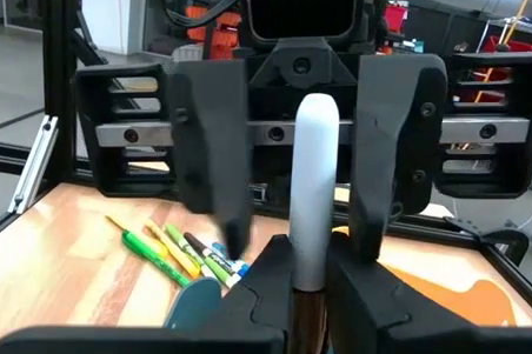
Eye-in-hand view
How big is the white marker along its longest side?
Roughly 0.050 m.
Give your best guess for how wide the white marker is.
Roughly 0.010 m.
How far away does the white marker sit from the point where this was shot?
Roughly 0.093 m.
